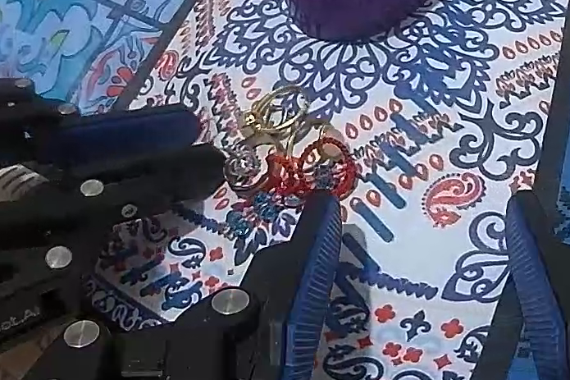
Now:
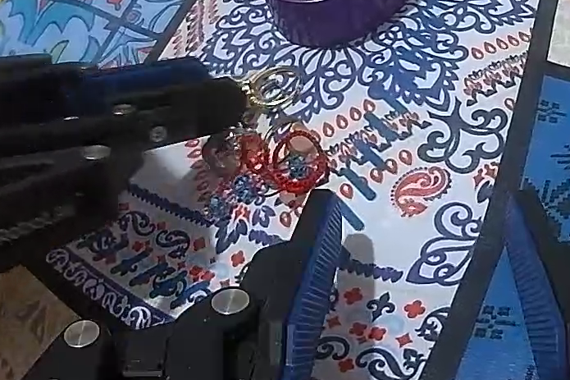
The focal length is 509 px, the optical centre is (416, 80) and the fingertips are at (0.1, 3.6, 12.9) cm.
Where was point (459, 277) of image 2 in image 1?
[498, 294]
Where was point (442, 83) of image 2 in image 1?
[473, 83]
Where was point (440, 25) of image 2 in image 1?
[467, 22]
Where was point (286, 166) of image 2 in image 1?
[313, 176]
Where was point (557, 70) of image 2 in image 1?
out of view
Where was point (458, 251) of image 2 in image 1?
[495, 265]
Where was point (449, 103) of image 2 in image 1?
[480, 104]
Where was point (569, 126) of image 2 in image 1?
out of view
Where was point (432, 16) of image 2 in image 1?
[459, 12]
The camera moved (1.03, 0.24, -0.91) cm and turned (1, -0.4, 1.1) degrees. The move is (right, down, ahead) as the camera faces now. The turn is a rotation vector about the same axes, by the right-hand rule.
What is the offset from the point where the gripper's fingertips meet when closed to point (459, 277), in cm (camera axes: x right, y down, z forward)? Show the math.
Same point in image 1: (498, 294)
Lens distortion: too large to triangulate
Depth by eye ≈ 11.9 cm
Right of the camera ≈ 1.1 cm
Down from the camera ≈ 4.9 cm
From the fingertips = (right, down, depth) - fingertips = (1.1, 4.9, 11.9) - (0.1, 3.6, 12.9) = (1.0, 1.3, -1.0) cm
Between the fingers? yes
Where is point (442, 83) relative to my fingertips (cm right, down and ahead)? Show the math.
Same point in image 1: (473, 83)
Lens distortion: small
With the camera's turn undone = (473, 83) rotated by (-1, 0.4, -1.1) degrees = (477, 91)
Shift in x = 477 - 442 = 35 px
Pixels from centre = 477 - 416 = 61 px
Depth = (focal length · move right - pixels from centre · move ahead) / shift = (509 · 1.03 - 61 · (-0.91)) / 35 = (524.27 - (-55.51)) / 35 = 579.78 / 35 = 16.6 cm
Right of the camera = (x - centre x) · depth / focal length = (442 - 416) · 16.6 / 509 = 0.8 cm
Down from the camera = (y - centre y) · depth / focal length = (83 - 80) · 16.6 / 509 = 0.1 cm
From the fingertips = (right, down, depth) - fingertips = (0.8, 0.1, 16.6) - (0.1, 3.6, 12.9) = (0.7, -3.5, 3.7) cm
Between the fingers? no
